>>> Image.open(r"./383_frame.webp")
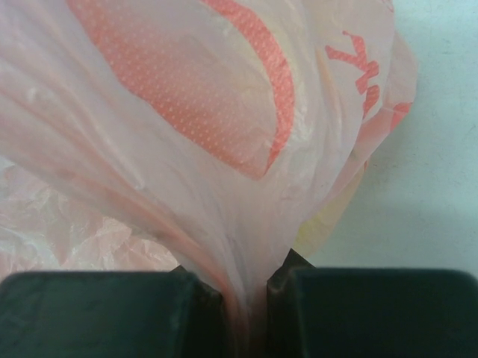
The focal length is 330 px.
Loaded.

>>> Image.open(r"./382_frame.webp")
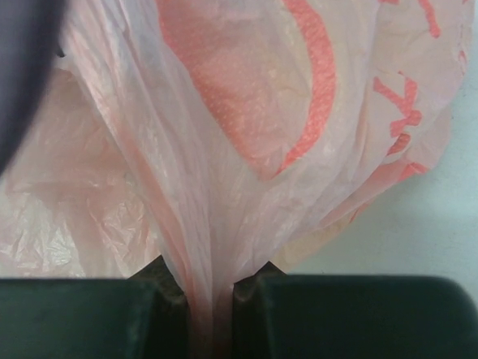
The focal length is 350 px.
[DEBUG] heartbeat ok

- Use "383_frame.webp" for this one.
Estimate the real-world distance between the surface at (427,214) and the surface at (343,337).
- 7.1in.
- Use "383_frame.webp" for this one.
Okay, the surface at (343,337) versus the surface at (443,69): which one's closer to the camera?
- The surface at (343,337).
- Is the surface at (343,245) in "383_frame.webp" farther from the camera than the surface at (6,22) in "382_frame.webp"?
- Yes.
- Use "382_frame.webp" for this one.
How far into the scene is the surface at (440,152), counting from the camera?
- 7.3in.
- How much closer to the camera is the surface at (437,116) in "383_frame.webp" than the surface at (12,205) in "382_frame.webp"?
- 2.5in.
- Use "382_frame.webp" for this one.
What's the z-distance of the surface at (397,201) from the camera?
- 7.6in.
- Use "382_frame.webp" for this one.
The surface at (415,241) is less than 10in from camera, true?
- Yes.
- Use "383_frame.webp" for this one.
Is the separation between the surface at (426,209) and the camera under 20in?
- Yes.
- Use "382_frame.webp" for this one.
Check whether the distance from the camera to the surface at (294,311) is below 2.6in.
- Yes.
